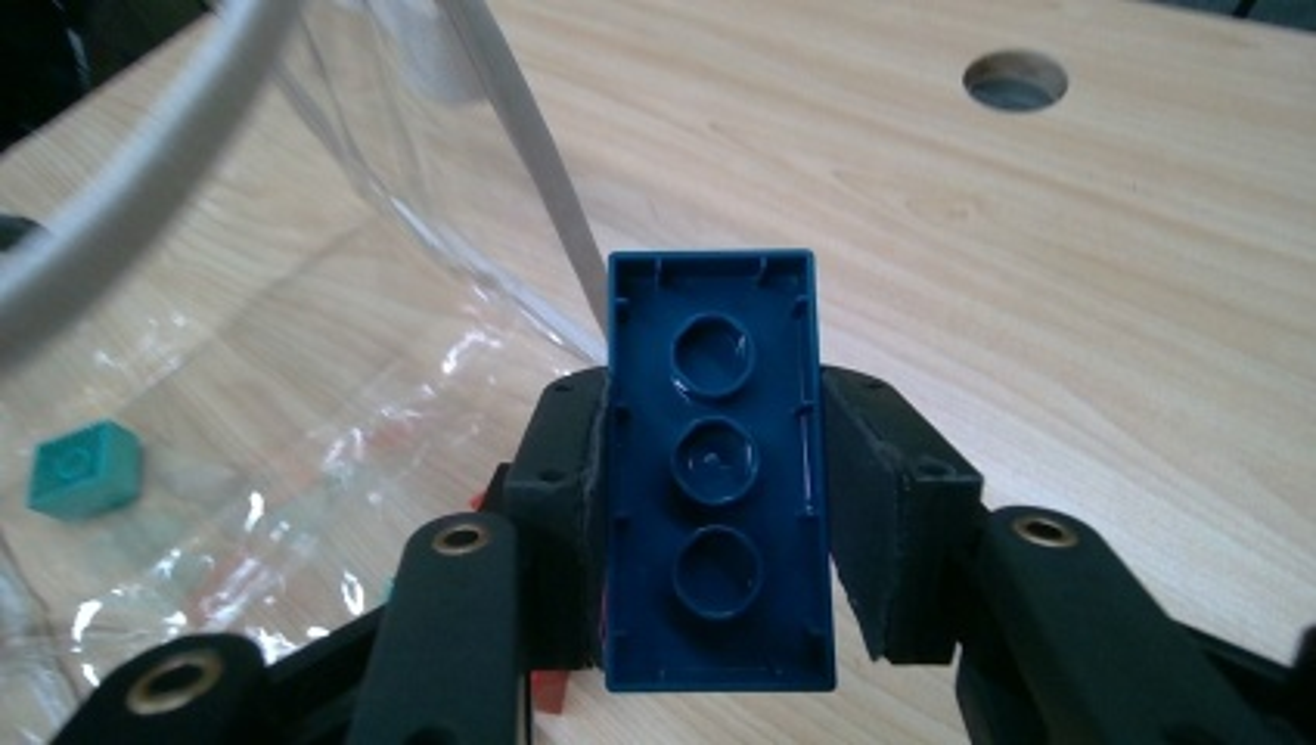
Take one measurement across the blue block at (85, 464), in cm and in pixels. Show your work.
Physical size ≈ 3.8 cm
Opposite edges: (85, 429), (85, 516)
Size in the image = 516 - 429 = 87 px
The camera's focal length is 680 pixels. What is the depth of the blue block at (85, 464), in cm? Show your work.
Depth = focal length * physical size / size in the image = 680 * 3.8 / 87 = 29.7 cm
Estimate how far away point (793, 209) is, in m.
0.325
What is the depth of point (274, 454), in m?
0.300
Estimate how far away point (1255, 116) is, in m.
0.309
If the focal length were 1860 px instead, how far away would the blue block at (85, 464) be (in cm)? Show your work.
Depth = focal length * physical size / size in the image = 1860 * 3.8 / 87 = 81.2 cm
